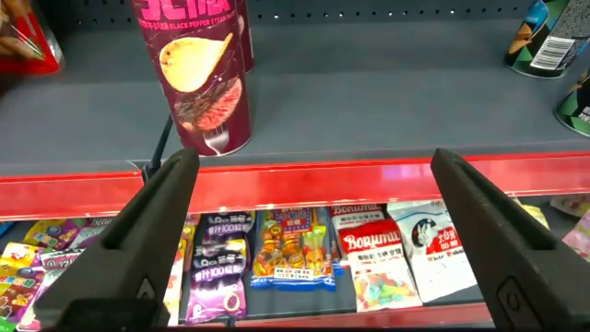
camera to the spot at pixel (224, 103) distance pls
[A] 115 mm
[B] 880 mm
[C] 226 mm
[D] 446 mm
[C] 226 mm

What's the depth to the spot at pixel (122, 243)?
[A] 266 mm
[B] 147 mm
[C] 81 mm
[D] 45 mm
[C] 81 mm

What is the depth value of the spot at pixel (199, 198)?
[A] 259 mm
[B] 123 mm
[A] 259 mm

